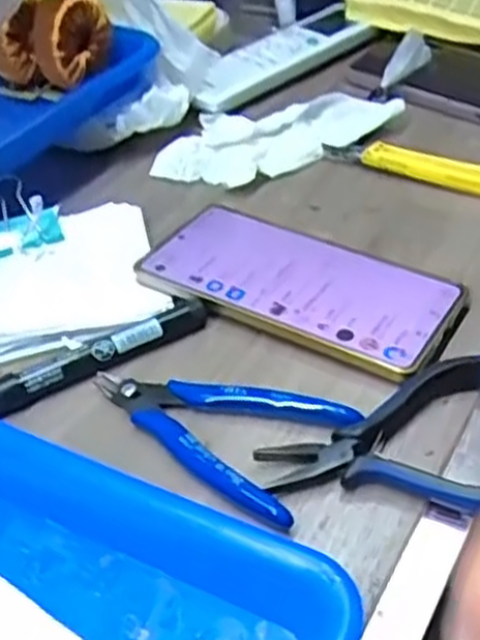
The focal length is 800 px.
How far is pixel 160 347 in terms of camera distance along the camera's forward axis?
0.397 metres

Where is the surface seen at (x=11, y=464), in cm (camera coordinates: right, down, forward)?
(-9.5, 6.0, 33.6)

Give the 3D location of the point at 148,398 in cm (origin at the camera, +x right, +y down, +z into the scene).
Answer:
(-4.2, 3.6, 37.1)

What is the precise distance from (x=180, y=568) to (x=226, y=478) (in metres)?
0.043

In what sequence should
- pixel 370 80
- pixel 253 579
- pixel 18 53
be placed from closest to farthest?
pixel 253 579 < pixel 18 53 < pixel 370 80

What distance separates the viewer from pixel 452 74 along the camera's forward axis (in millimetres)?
628

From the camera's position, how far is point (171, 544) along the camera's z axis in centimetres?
30.1

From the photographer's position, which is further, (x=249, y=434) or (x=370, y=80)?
(x=370, y=80)

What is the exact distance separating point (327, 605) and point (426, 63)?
445 millimetres

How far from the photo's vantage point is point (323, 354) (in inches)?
15.16

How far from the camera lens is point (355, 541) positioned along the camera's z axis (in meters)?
0.311

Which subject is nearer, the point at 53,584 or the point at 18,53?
the point at 53,584

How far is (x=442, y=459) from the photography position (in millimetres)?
341

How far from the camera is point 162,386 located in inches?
14.86

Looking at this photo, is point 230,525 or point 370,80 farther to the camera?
point 370,80

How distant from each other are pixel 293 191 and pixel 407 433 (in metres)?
0.204

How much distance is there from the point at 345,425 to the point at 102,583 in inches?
4.79

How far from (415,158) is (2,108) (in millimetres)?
268

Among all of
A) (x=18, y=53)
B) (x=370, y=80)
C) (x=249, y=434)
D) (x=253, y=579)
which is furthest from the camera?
(x=370, y=80)

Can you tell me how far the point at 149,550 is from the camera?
0.306 metres

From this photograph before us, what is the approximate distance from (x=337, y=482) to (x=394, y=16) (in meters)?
0.437

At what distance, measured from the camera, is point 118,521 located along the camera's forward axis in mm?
312

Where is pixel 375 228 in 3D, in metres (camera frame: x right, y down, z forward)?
(0.079, -0.053, 0.470)
